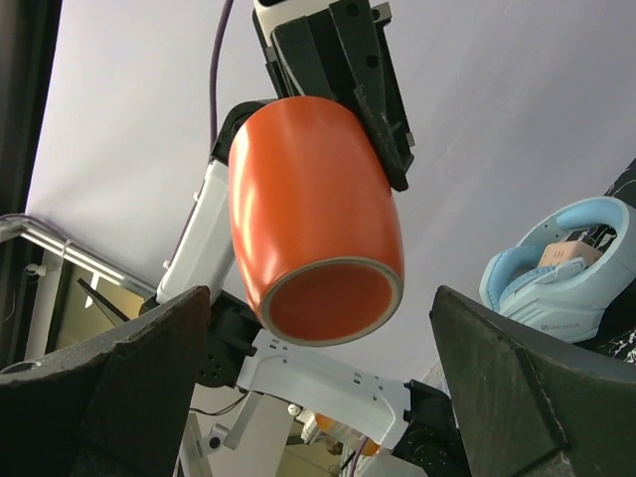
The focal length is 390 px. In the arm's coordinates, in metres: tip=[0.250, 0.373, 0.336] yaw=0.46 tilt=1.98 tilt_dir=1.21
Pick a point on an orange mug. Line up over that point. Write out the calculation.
Orange mug: pixel (316, 236)
Going straight down, the gripper lands at: (317, 293)
Error right in the picture ≈ 0.020 m
Error up in the picture ≈ -0.012 m, ignoring height (the point only appears above the landing spot because of the viewpoint)
Picture right, in the arm's axes = (cos(yaw), sin(yaw)) = (cos(0.46), sin(0.46)) = (0.896, 0.444)
Picture up, in the arm's axes = (-sin(yaw), cos(yaw)) = (-0.444, 0.896)
Move = error right * picture right + error up * picture up = 0.020 * (0.896, 0.444) + (-0.012) * (-0.444, 0.896) = (0.023, -0.002) m
Goal = tip + move = (0.250, 0.373) + (0.023, -0.002) = (0.273, 0.371) m
Distance to move = sqrt(0.023^2 + (-0.002)^2) = 0.023 m
Lined up before moving (within 0.02 m)? 0.023 >= 0.02, so no
